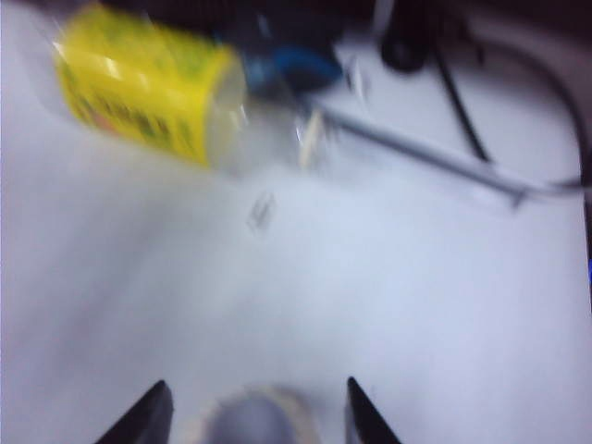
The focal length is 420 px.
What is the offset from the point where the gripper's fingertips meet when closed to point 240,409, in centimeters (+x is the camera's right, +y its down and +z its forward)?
(-1.8, 4.6, 9.0)

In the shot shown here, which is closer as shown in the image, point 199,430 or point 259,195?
point 199,430

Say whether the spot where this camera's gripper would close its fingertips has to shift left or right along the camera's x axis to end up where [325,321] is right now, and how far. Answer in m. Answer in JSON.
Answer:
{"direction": "right", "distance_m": 0.021}

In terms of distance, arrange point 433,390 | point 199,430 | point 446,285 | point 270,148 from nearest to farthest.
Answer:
point 199,430, point 433,390, point 446,285, point 270,148

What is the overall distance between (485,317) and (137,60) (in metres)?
0.227

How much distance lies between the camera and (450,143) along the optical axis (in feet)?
0.983

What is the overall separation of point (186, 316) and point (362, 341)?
8.8 cm

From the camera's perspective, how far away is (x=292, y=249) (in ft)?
0.773

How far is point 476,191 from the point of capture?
0.908ft

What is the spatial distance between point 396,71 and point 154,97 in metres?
0.203

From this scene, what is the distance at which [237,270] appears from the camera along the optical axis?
223mm

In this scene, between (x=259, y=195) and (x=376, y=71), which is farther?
(x=376, y=71)

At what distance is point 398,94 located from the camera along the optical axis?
32.6 centimetres

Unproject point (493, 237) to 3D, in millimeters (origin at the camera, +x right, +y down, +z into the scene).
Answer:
(119, 10, 261)

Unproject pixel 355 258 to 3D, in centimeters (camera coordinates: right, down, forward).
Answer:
(3.1, 2.1, 23.8)

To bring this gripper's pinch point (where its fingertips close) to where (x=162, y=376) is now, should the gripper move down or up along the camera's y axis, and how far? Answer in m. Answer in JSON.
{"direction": "down", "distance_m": 0.032}

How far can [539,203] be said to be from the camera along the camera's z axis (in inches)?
11.08

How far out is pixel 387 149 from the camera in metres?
0.280

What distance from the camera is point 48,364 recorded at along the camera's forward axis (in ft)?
0.606

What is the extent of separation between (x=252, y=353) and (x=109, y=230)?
10.1 cm

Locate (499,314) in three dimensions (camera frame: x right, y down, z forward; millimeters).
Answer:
(108, 51, 231)

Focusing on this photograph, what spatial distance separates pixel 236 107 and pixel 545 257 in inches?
8.00

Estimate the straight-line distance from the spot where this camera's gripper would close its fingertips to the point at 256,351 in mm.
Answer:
109

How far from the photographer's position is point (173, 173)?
9.94 inches

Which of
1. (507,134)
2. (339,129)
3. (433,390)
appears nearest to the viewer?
(433,390)

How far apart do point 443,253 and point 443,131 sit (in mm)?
104

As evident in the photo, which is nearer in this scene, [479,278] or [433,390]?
[433,390]
